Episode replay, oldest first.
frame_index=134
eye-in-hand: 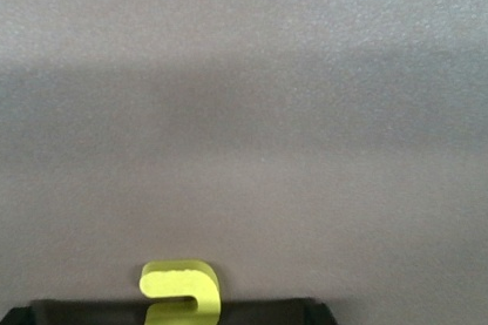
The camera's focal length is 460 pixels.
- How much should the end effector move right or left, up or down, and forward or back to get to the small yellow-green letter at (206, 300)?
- It needs 1.2 centimetres right, 1.6 centimetres up and 2.5 centimetres back.
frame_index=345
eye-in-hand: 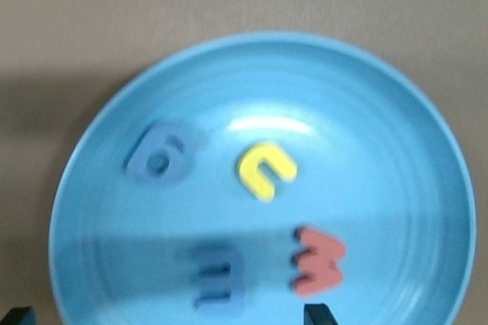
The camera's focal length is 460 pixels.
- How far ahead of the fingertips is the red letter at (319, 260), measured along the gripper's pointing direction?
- Estimated 6.0 centimetres.
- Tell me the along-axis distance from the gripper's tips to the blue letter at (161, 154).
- Approximately 5.8 centimetres.
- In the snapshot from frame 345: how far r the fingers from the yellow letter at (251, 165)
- 7.9 centimetres from the fingertips.
